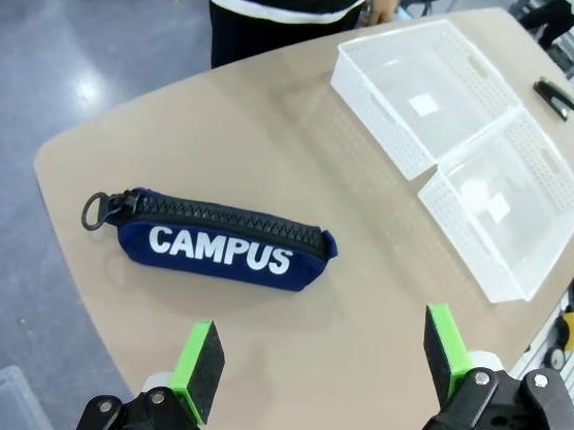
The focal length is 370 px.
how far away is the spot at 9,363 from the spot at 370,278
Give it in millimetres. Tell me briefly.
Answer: 1329 mm
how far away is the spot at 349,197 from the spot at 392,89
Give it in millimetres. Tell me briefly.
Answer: 226 mm
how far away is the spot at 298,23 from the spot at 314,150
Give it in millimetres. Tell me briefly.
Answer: 324 mm
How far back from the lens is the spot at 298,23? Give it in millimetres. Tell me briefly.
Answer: Maybe 656 mm.
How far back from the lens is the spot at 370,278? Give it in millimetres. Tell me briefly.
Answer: About 444 mm from the camera.
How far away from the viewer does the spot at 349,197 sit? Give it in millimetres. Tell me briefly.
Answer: Depth: 481 mm.
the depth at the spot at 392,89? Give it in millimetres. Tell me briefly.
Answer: 575 mm, roughly.
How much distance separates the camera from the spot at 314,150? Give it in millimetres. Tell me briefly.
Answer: Close to 496 mm.
